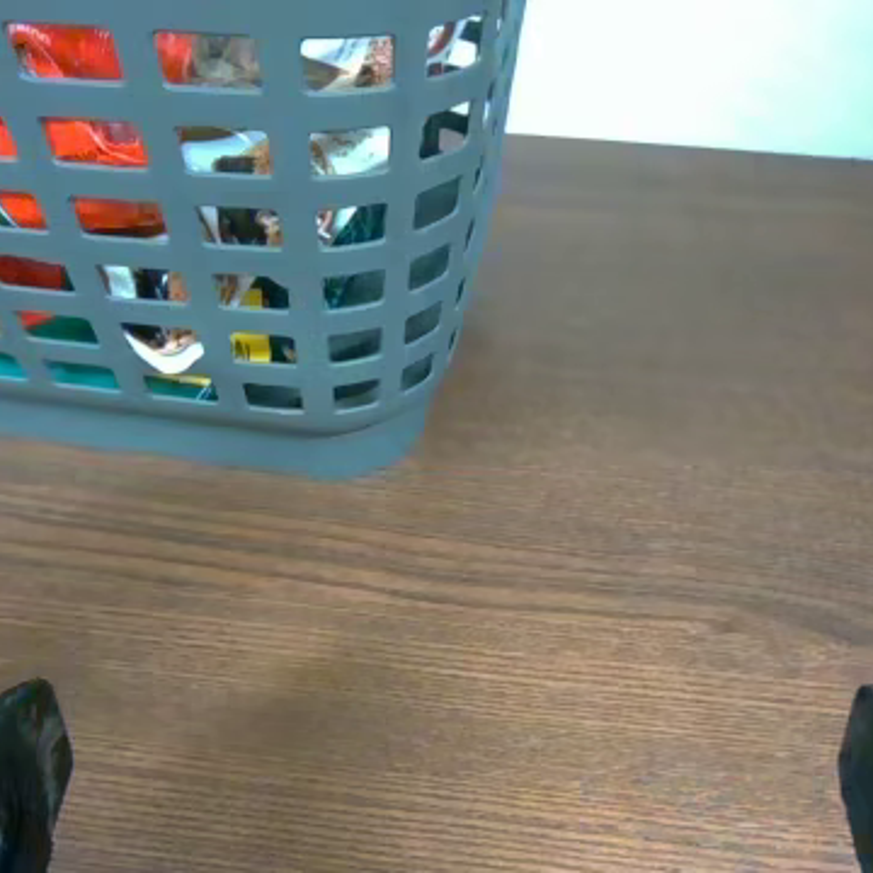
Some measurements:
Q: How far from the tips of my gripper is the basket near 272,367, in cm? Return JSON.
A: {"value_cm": 18.7}
